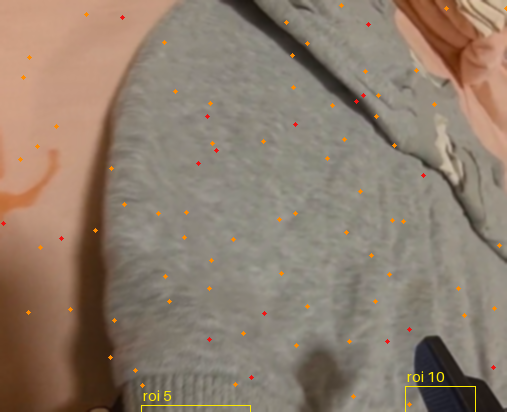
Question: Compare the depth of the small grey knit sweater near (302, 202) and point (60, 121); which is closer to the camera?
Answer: Point (60, 121).

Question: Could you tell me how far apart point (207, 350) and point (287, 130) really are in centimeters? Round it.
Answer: 12 cm.

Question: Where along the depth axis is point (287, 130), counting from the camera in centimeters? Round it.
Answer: 18 cm.

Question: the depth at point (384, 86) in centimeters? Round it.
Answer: 26 cm.

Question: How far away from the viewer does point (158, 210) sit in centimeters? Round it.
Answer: 11 cm.

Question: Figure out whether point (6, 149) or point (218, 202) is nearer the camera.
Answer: Point (6, 149).

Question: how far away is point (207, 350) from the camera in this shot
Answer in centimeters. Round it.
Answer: 9 cm.

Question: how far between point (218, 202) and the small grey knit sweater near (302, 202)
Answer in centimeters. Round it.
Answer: 5 cm.

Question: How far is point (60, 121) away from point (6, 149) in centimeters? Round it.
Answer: 2 cm.

